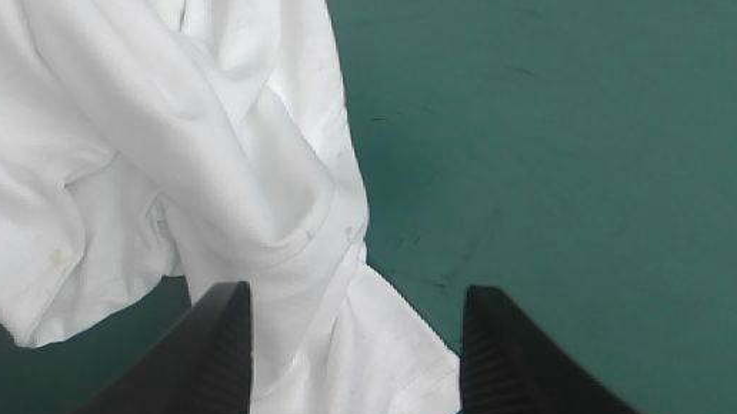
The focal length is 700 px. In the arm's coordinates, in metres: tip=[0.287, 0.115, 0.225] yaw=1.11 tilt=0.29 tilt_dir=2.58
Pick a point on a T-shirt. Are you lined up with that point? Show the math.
T-shirt: at (339, 399)
Where the gripper would land: (342, 214)
Offset right in the picture ≈ 0.000 m
Offset up in the picture ≈ -0.064 m
Picture right, in the arm's axes = (cos(yaw), sin(yaw)) = (cos(1.11), sin(1.11)) = (0.445, 0.896)
Picture up, in the arm's axes = (-sin(yaw), cos(yaw)) = (-0.896, 0.445)
Move = offset right × picture right + offset up × picture up = 0.000 × (0.445, 0.896) + (-0.064) × (-0.896, 0.445) = (0.057, -0.028) m
Goal = tip + move = (0.287, 0.115) + (0.057, -0.028) = (0.344, 0.087) m
Distance to move = √(0.057² + (-0.028)²) = 0.064 m
Lined up (within 0.02 m)? 0.064 ≥ 0.02, so no
